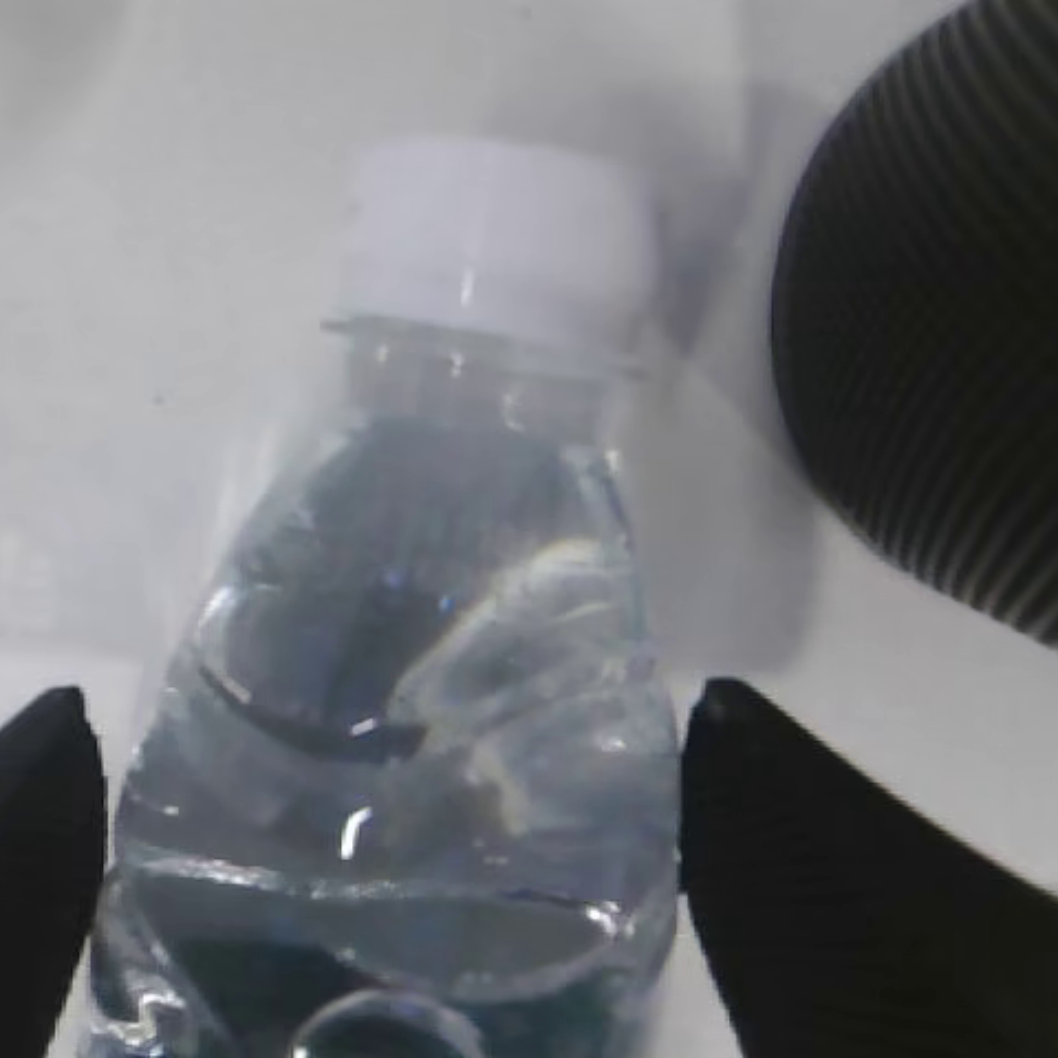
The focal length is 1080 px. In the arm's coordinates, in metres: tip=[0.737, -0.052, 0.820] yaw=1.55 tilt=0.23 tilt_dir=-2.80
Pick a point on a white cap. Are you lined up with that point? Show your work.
White cap: at (486, 236)
Spot straight below the gripper: (397, 632)
Offset right in the image ≈ 0.011 m
Offset up in the image ≈ 0.053 m
Image right, in the arm's axes = (cos(yaw), sin(yaw)) = (cos(1.55), sin(1.55)) = (0.021, 1.000)
Image up, in the arm's axes = (-sin(yaw), cos(yaw)) = (-1.000, 0.021)
Move = offset right × image right + offset up × image up = 0.011 × (0.021, 1.000) + 0.053 × (-1.000, 0.021) = (-0.053, 0.012) m
Goal = tip + move = (0.737, -0.052) + (-0.053, 0.012) = (0.684, -0.040) m
Distance to move = √((-0.053)² + 0.012²) = 0.054 m
Lined up (within 0.02 m)? 0.054 ≥ 0.02, so no
